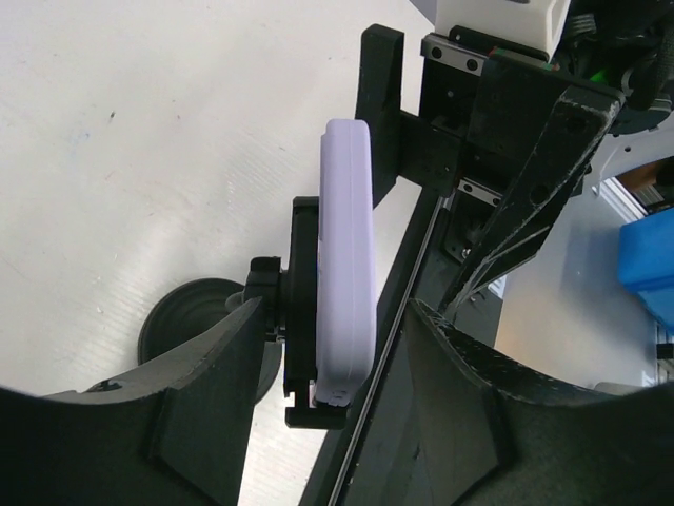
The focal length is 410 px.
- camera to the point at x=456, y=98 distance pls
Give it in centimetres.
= 22.9
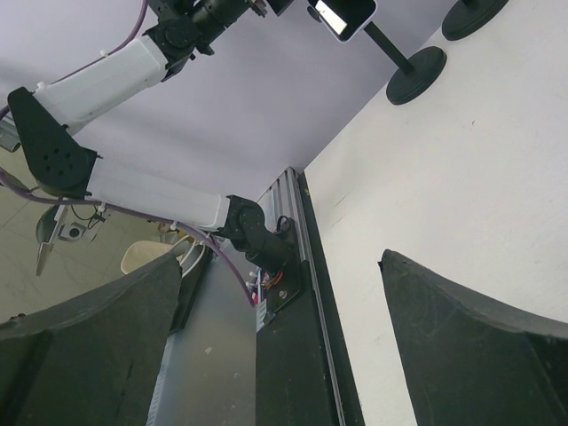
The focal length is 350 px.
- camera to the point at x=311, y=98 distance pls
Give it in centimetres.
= 76.9
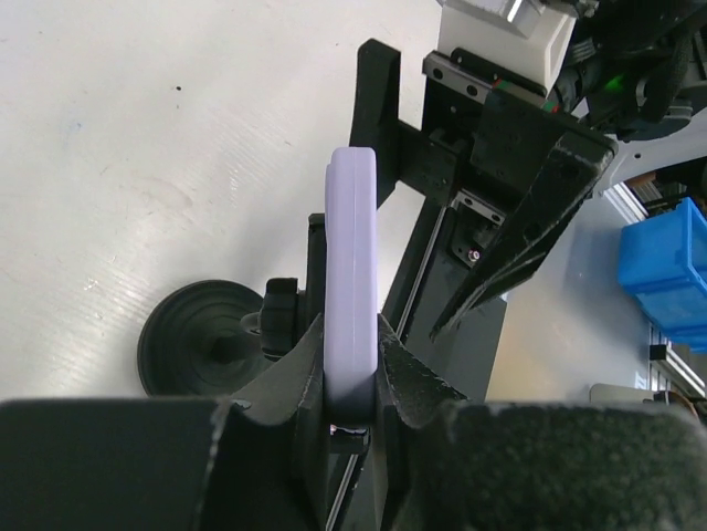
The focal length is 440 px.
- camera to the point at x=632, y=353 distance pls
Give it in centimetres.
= 74.0
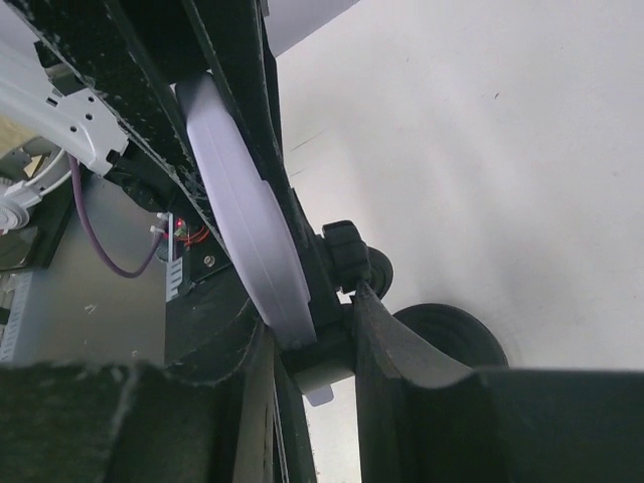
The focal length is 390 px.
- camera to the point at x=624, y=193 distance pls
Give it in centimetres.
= 29.0
